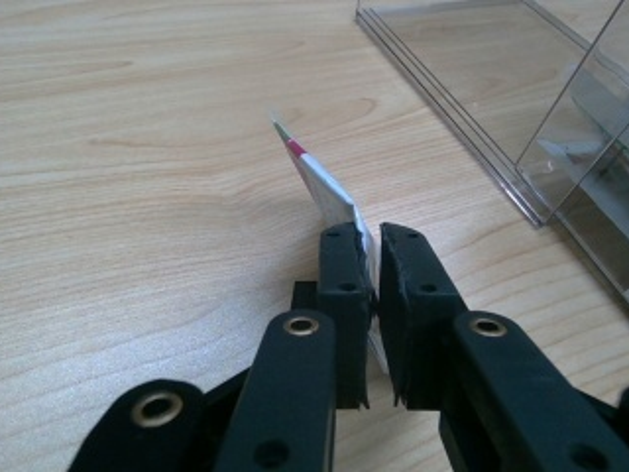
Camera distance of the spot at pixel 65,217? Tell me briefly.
Along the camera's viewing axis, the spot at pixel 65,217 is 6.5 in out.
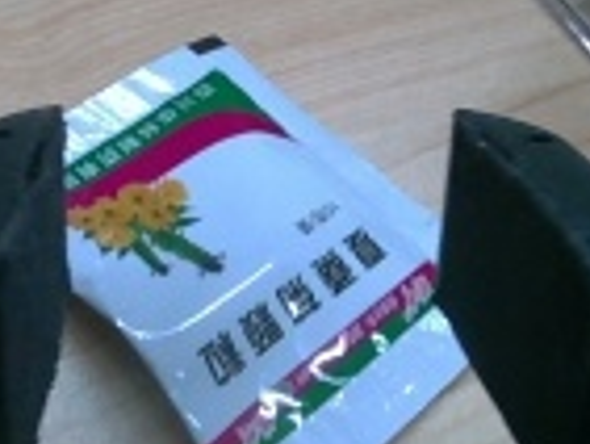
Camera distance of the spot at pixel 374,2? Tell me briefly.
Along the camera's viewing axis, the spot at pixel 374,2 is 8.5 in out.
